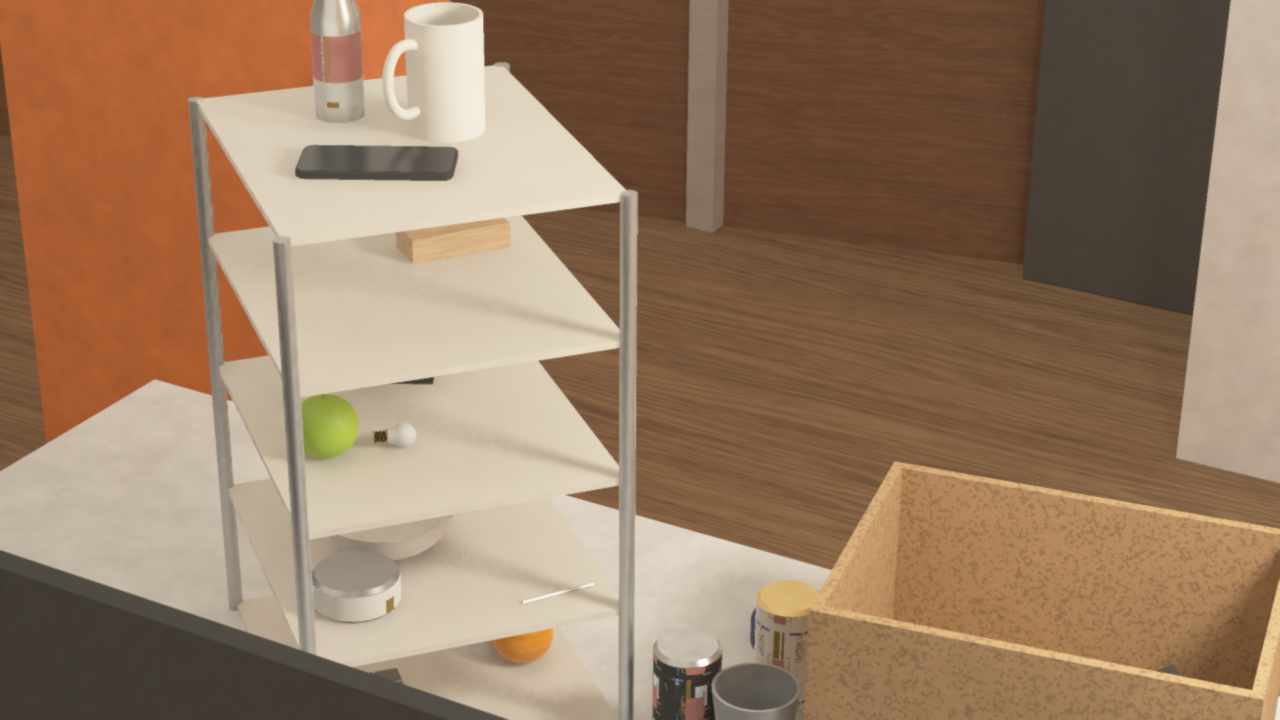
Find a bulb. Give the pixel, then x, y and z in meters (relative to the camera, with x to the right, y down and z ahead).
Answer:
(396,435), at (-0.230, 0.071, 2.237)

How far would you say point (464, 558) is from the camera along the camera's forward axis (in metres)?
2.342

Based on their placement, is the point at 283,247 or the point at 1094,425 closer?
the point at 283,247

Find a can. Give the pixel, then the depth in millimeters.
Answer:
(356, 586), 2226 millimeters

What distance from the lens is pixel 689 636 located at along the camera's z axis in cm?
226.6

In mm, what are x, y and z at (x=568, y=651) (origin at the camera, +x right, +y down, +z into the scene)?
(-74, 301, 2451)

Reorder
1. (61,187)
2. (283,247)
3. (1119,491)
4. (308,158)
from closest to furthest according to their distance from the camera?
1. (283,247)
2. (308,158)
3. (61,187)
4. (1119,491)

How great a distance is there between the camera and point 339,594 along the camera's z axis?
2.218m

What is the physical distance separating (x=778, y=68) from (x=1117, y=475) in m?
1.362

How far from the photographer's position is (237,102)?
2280mm

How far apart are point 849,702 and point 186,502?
3.076 feet

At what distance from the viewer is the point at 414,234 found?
90.08 inches

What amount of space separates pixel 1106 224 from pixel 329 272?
10.267ft

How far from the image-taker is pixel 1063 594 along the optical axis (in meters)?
2.362

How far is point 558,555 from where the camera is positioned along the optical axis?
92.46 inches

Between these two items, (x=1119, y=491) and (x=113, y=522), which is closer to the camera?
(x=113, y=522)

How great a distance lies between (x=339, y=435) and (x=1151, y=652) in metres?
0.832

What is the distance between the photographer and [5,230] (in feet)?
17.942

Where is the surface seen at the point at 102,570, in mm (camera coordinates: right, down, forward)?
(-590, 231, 2604)
